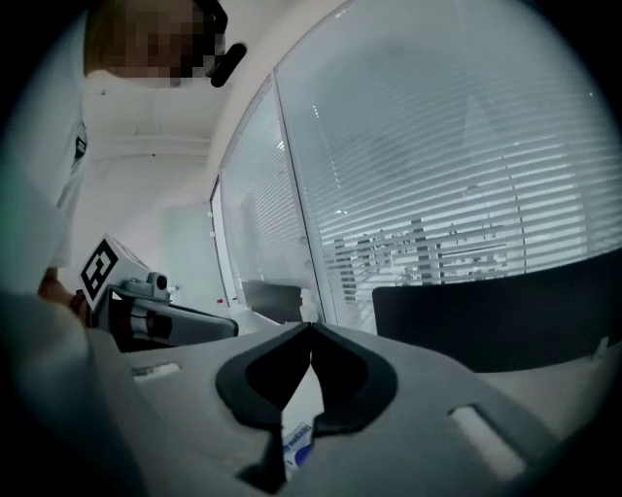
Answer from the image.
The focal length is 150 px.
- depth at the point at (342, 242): 440 mm
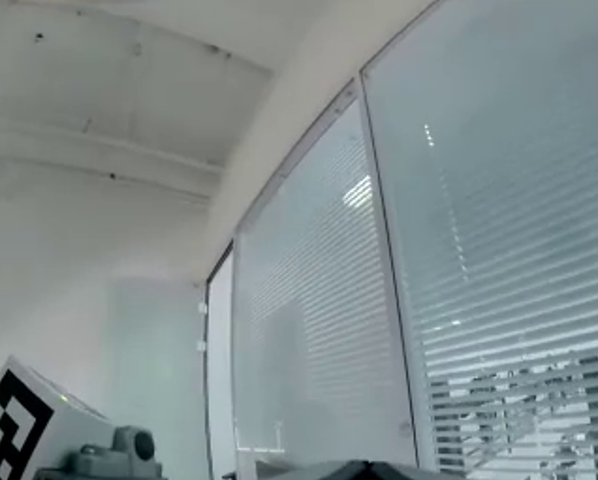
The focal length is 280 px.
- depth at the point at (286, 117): 1601 mm
